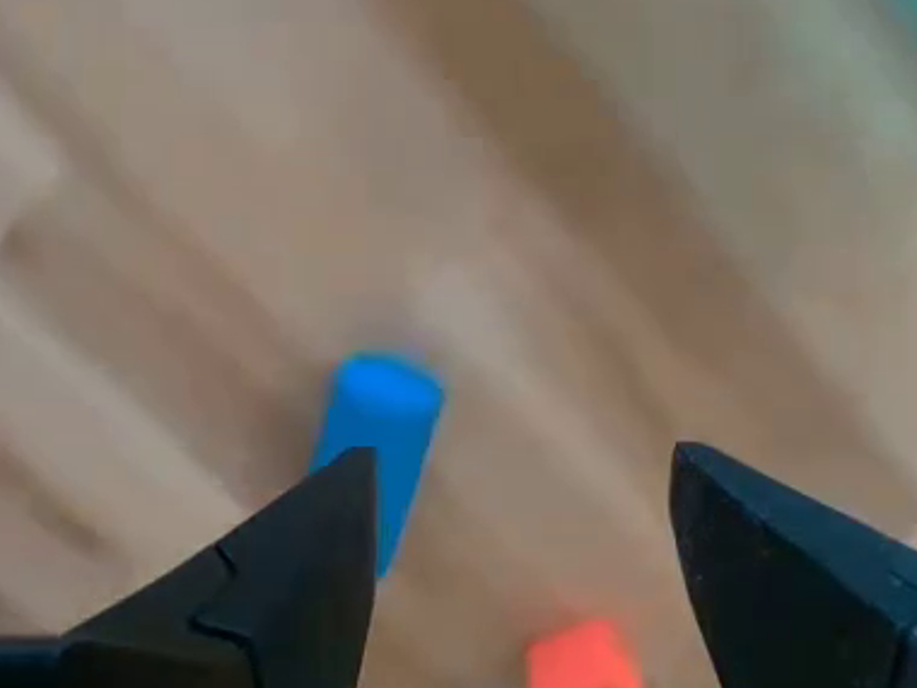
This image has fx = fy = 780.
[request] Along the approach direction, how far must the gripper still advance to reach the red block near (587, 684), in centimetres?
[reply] Along where the gripper points, the separation between its tips and the red block near (587, 684) is 9.5 cm.
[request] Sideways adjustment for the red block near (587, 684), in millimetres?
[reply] The sideways correction needed to align the end effector with the red block near (587, 684) is 30 mm right.
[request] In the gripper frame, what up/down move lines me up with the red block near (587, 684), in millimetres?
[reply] The gripper's vertical error to the red block near (587, 684), expressed in its own frame, is 130 mm down.
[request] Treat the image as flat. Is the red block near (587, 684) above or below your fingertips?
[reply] In the image, the red block near (587, 684) is below the fingertips.
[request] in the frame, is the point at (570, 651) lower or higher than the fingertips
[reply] The point at (570, 651) is lower in the frame.
